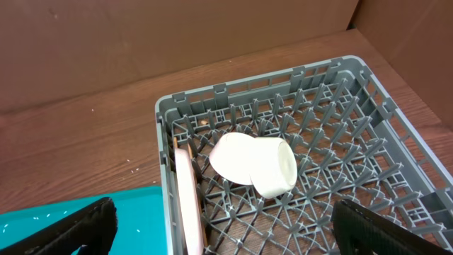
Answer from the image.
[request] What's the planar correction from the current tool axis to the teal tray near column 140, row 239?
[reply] left 6.7 in, down 12.9 in
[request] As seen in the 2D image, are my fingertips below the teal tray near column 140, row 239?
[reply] no
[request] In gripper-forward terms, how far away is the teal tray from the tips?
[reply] ~9.9 in
